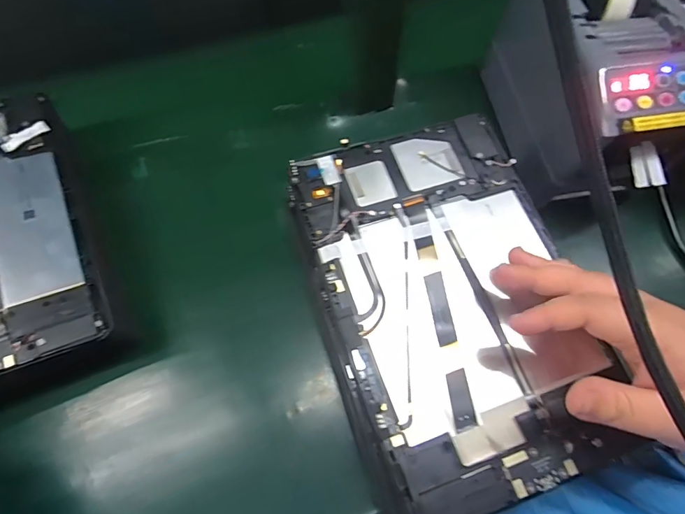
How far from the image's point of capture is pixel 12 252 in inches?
13.18

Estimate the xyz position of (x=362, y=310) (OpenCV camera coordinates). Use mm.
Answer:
(13, 33, 252)

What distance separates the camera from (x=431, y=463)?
0.694 feet

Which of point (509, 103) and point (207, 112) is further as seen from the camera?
point (207, 112)

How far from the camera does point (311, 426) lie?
358mm

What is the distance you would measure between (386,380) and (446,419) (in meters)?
0.04

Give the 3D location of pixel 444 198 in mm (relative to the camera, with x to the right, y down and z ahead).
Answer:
(70, -38, 284)

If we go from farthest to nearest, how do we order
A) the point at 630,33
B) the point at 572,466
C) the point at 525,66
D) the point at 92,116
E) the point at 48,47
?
the point at 92,116 > the point at 48,47 > the point at 525,66 > the point at 630,33 > the point at 572,466

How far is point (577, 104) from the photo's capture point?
0.32m

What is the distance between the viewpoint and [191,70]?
1319 millimetres

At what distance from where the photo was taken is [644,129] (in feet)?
0.96

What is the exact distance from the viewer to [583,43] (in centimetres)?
31.0

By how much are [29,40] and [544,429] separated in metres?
1.39

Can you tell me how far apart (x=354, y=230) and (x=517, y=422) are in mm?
148

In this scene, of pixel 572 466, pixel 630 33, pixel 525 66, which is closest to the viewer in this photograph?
pixel 572 466

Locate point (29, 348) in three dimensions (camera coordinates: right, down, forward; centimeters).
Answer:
(-20.8, 6.3, 30.0)

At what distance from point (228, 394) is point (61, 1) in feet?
3.95

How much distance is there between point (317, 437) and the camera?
0.35 metres

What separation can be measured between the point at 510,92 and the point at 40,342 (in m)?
0.44

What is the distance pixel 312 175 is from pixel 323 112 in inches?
7.21

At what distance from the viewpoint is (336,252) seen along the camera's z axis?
266 mm

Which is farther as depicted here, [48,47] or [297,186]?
[48,47]

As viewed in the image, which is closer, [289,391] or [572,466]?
[572,466]
